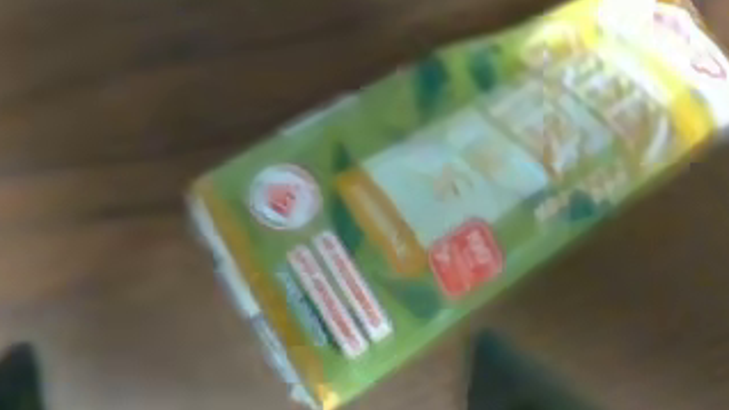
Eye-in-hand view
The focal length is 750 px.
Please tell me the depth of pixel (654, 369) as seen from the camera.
21 cm
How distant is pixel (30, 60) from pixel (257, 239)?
9 cm
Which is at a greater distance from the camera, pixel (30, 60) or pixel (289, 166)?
Pixel (30, 60)
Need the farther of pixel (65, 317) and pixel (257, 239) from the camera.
Pixel (65, 317)
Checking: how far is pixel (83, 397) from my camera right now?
18 cm
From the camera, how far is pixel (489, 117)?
17 cm
